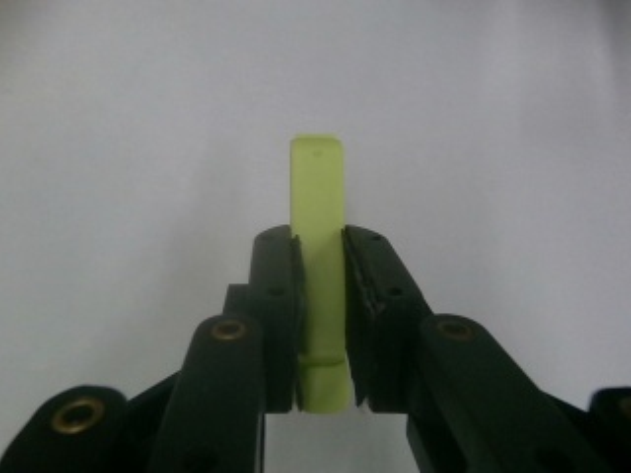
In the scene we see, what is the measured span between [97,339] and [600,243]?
0.636 ft

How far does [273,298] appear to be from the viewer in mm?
73

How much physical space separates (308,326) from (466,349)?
0.030 meters

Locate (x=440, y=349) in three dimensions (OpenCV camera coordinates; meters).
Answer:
(0.019, 0.017, 0.067)

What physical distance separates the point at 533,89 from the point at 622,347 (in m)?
0.123

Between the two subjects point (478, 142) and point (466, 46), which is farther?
point (466, 46)

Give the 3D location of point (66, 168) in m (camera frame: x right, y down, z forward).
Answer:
(-0.096, -0.026, 0.154)

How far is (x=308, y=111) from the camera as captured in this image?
18.7cm

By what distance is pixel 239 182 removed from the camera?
0.166 metres

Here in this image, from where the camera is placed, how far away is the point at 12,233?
140 millimetres

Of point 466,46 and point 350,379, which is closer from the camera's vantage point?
point 350,379

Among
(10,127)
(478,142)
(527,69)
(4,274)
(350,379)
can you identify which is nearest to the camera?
(350,379)

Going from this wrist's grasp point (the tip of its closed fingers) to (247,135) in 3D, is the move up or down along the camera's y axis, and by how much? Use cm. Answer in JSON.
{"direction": "up", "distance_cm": 4.9}

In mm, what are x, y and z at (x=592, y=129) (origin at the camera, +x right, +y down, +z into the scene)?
(128, -50, 211)

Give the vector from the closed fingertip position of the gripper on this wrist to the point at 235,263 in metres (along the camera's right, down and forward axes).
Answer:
(-0.028, 0.003, 0.038)

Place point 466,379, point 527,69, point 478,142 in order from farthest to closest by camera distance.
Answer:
point 527,69 > point 478,142 > point 466,379

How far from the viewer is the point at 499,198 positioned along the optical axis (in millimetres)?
184

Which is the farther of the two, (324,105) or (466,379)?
(324,105)

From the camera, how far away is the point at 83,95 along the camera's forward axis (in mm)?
170

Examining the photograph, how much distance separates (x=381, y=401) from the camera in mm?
78

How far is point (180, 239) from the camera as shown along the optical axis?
0.496 feet

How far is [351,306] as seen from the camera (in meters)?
0.084

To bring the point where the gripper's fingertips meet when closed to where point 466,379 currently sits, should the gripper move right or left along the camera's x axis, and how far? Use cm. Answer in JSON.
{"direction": "right", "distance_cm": 2.1}

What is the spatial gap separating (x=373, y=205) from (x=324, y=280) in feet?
0.295

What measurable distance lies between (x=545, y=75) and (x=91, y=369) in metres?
0.240

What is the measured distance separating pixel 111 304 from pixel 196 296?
0.092 ft

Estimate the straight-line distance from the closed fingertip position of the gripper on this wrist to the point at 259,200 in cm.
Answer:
5.9
